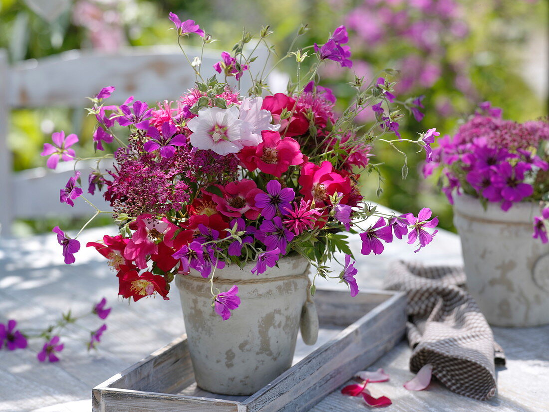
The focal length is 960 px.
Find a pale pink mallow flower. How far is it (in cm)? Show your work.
Pixel: (217, 130)
Opposite edges: (186, 126), (240, 132)
Apparent span = √((240 − 186)² + (132 − 126)²) = 54 px
Real span ≈ 5.0 cm
Distance = focal length × real span ÷ apparent span = 960 × 5.0 ÷ 54 = 88.9 cm
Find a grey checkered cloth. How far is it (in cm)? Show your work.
Pixel: (447, 328)
Opposite edges: (408, 262), (488, 398)
Apparent span = √((488 − 408)² + (398 − 262)²) = 158 px
Real span ≈ 18.8 cm
Distance = focal length × real span ÷ apparent span = 960 × 18.8 ÷ 158 = 114.2 cm
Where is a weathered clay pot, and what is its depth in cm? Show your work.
Pixel: (247, 325)
Opposite edges: (198, 385), (298, 256)
Apparent span = √((298 − 198)² + (385 − 256)²) = 163 px
Real span ≈ 16.8 cm
Distance = focal length × real span ÷ apparent span = 960 × 16.8 ÷ 163 = 98.9 cm
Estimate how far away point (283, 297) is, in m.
0.978
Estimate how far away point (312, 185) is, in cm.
91.3
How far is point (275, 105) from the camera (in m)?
0.964
